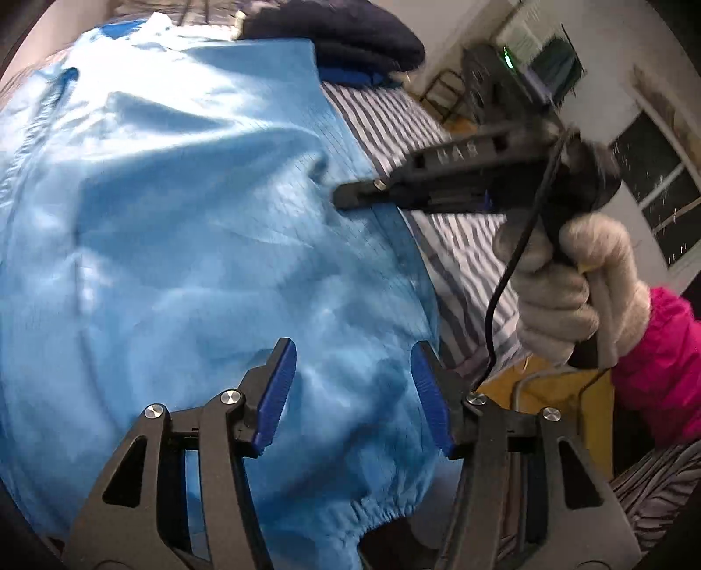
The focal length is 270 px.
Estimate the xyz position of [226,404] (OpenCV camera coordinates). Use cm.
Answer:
(-3.7, 3.8, 6.9)

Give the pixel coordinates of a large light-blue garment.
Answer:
[184,228]

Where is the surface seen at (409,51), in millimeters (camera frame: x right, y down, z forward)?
(82, -316, 271)

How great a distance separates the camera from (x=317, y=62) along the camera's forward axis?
27.4 centimetres

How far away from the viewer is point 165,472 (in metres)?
0.045

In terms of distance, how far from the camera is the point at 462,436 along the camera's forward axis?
0.064 meters

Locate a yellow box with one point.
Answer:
[560, 403]

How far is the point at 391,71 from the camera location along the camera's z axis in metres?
0.300

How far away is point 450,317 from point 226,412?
0.182 metres

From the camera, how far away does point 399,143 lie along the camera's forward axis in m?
0.318

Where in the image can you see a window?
(653, 184)

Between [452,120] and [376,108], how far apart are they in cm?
182.1

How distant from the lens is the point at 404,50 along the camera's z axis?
0.268m

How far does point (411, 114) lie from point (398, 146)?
15.1 centimetres

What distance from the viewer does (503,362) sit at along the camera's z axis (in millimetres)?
209

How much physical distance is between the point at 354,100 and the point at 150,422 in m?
0.414

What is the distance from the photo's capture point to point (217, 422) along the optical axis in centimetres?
6.1
